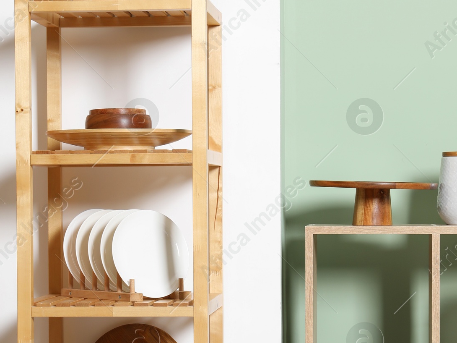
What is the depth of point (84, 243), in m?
2.16
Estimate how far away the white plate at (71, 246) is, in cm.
218.2
